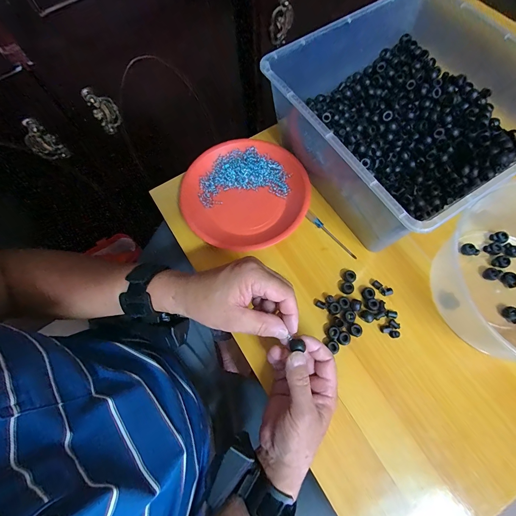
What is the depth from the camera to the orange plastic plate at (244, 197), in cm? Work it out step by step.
Opposite edges: (178, 195), (310, 195)
True span parallel to the image plane ~ 21.3 cm
Span in the image = 310 - 178 = 132 px
Focal length ~ 290 px
Distance = focal length * true span / span in the image = 290 * 21.3 / 132 = 46.8 cm
